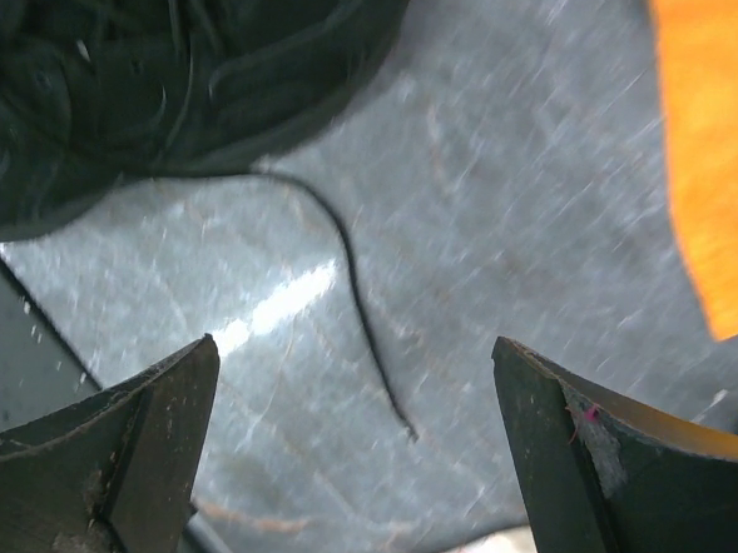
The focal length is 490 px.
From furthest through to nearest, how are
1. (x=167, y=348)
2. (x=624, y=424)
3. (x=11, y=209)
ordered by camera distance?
1. (x=167, y=348)
2. (x=11, y=209)
3. (x=624, y=424)

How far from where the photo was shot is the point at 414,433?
11.94 inches

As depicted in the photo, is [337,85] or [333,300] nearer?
[337,85]

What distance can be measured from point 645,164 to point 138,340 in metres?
0.304

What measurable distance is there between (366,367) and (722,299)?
204 millimetres

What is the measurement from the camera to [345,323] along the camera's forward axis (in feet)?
0.941

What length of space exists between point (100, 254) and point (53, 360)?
0.078 meters

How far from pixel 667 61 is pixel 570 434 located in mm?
229

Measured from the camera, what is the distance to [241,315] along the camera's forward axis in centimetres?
28.7

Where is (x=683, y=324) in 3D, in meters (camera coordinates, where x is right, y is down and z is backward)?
(0.180, 0.028, -0.281)

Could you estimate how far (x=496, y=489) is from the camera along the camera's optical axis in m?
0.312

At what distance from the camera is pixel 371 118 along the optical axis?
258mm

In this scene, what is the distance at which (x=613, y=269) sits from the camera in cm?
27.5

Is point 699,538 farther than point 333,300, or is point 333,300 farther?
point 333,300

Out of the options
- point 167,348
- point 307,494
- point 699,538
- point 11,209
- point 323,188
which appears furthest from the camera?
point 307,494

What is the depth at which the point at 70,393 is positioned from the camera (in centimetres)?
30.2

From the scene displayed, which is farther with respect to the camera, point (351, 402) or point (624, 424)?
point (351, 402)

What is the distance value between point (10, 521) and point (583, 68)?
0.280 meters

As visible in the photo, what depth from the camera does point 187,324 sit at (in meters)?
0.290

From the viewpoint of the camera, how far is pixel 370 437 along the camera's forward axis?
1.000 feet

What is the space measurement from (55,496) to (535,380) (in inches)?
3.79

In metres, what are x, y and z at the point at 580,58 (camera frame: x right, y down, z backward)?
(0.107, -0.110, -0.249)

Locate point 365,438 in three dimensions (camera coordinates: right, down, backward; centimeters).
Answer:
(-0.2, 10.2, -30.5)
